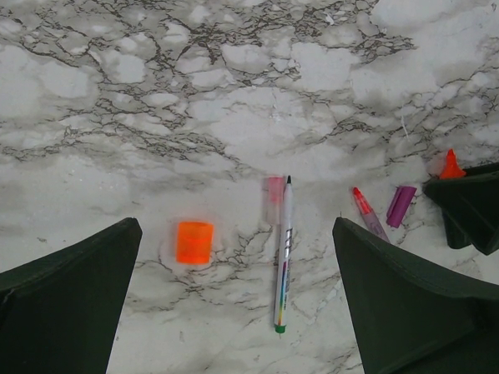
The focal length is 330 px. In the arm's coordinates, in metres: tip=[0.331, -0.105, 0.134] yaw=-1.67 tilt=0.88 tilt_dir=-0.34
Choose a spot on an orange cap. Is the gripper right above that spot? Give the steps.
Orange cap: at (194, 240)
Going straight down, the gripper lands at: (202, 203)
Gap right in the picture ≈ -0.008 m
Gap up in the picture ≈ -0.027 m
Picture right, in the arm's axes = (cos(yaw), sin(yaw)) = (cos(-1.67), sin(-1.67)) = (-0.099, -0.995)
Picture up, in the arm's axes = (-sin(yaw), cos(yaw)) = (0.995, -0.099)
Move = gap right * picture right + gap up * picture up = -0.008 * (-0.099, -0.995) + (-0.027) * (0.995, -0.099) = (-0.026, 0.011) m
New position = tip + move = (0.331, -0.105) + (-0.026, 0.011) = (0.305, -0.094) m
Length of the move = sqrt((-0.026)^2 + 0.011^2) = 0.028 m
Lined up (within 0.02 m)? 0.028 >= 0.02, so no
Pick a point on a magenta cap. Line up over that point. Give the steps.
Magenta cap: at (405, 192)
Going straight down, the gripper lands at: (202, 203)
Gap right in the picture ≈ 0.187 m
Gap up in the picture ≈ 0.006 m
Picture right, in the arm's axes = (cos(yaw), sin(yaw)) = (cos(-1.67), sin(-1.67)) = (-0.099, -0.995)
Picture up, in the arm's axes = (-sin(yaw), cos(yaw)) = (0.995, -0.099)
Move = gap right * picture right + gap up * picture up = 0.187 * (-0.099, -0.995) + 0.006 * (0.995, -0.099) = (-0.013, -0.187) m
New position = tip + move = (0.331, -0.105) + (-0.013, -0.187) = (0.318, -0.292) m
Length of the move = sqrt((-0.013)^2 + (-0.187)^2) = 0.187 m
Already lined up (within 0.02 m)? 0.187 >= 0.02, so no
